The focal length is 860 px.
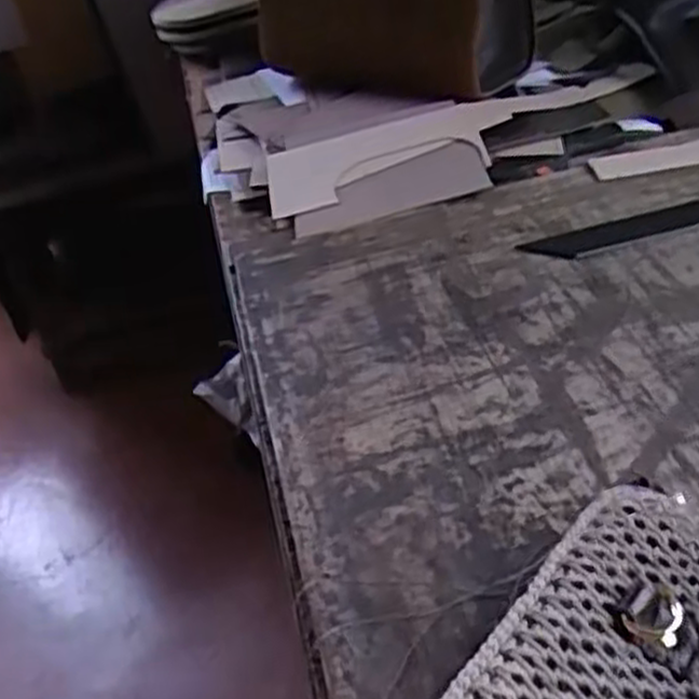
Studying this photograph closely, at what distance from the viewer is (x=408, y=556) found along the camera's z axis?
45.6cm

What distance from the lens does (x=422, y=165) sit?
2.709 feet

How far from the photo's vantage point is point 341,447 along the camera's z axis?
53.1 centimetres

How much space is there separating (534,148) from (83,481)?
1390mm

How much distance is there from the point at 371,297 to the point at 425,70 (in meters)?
0.598

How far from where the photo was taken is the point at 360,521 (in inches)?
18.93

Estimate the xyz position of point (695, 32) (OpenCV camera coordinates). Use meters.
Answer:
(0.410, -0.376, 0.984)

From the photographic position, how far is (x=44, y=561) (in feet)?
5.460

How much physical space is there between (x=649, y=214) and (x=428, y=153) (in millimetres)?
234

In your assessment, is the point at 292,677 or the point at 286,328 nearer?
the point at 286,328

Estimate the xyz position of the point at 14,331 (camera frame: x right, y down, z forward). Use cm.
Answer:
(-80.6, -4.4, 214.2)

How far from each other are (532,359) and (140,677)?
3.583 ft

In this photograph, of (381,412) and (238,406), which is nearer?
(381,412)

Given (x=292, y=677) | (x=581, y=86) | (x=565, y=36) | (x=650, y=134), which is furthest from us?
(x=292, y=677)

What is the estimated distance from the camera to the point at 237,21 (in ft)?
4.028

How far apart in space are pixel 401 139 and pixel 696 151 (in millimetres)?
280

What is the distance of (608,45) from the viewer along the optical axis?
980mm

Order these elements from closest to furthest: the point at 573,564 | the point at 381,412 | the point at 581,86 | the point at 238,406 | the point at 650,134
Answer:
the point at 573,564
the point at 381,412
the point at 650,134
the point at 581,86
the point at 238,406

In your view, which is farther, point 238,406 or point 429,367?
point 238,406

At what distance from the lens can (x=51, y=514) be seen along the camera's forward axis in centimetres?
178.7

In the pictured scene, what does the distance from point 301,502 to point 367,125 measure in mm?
493

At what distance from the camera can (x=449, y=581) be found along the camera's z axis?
1.436 feet

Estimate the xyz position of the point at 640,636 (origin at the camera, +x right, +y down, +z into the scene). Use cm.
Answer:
(11.7, 11.5, 33.9)
